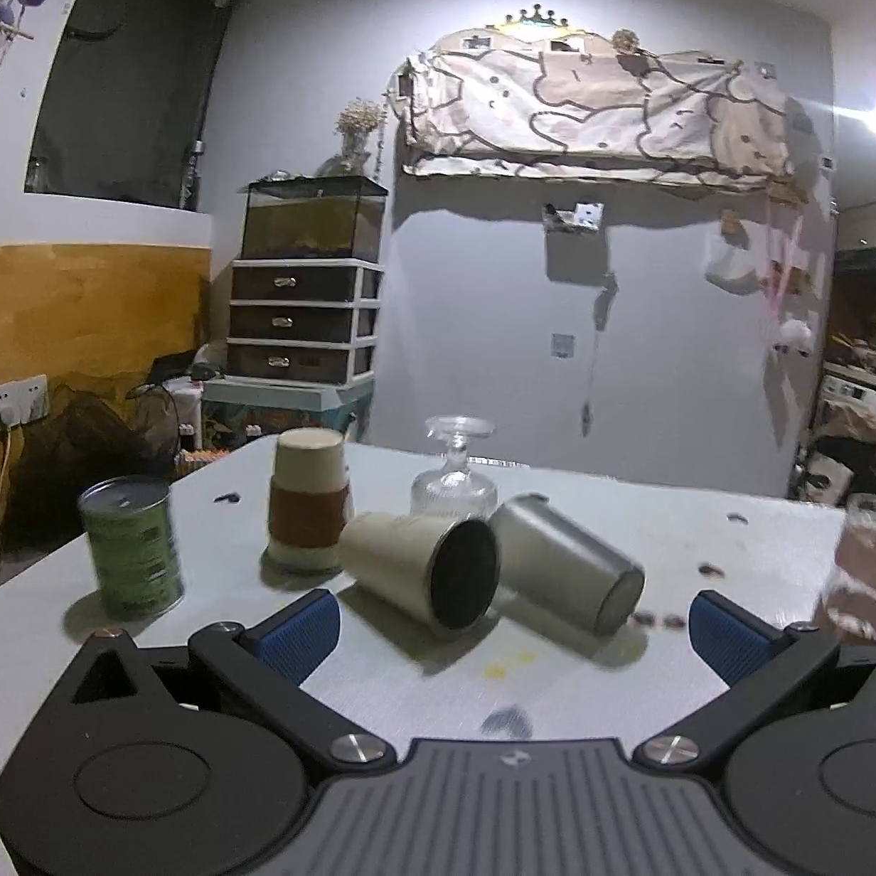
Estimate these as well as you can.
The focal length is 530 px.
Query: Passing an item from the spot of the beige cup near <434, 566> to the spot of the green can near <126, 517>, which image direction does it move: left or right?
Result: left
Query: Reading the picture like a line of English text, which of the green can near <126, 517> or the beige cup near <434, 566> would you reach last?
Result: the beige cup
